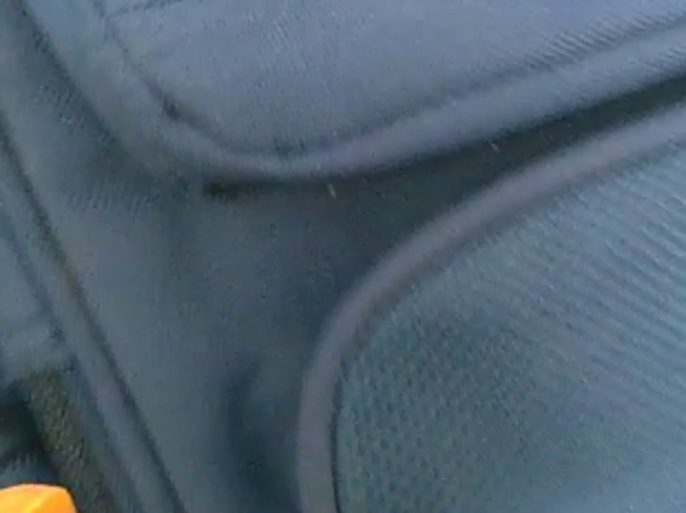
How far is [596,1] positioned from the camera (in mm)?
120

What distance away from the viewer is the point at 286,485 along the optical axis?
0.121 metres

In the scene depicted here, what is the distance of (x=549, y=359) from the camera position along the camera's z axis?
0.371 feet

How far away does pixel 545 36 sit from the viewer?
0.119 m

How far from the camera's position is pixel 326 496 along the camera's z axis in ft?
0.361

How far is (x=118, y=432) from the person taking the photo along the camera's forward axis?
0.397 ft

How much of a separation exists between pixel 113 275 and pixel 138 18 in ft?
0.112

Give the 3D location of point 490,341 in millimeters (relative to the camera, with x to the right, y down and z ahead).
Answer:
(19, 11, 112)

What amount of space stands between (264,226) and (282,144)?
12mm

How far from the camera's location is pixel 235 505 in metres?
0.121

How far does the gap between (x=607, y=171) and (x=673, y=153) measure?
0.033 feet

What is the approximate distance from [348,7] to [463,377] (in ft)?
0.168

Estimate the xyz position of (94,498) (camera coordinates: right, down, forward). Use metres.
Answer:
(-0.034, 0.033, 0.125)

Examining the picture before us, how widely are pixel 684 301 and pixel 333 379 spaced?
49 mm

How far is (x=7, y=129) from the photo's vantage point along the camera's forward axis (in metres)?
0.114

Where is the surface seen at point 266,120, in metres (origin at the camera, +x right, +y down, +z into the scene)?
(-0.010, -0.018, 0.113)

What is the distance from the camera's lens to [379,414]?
0.111 meters

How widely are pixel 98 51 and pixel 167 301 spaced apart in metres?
0.034
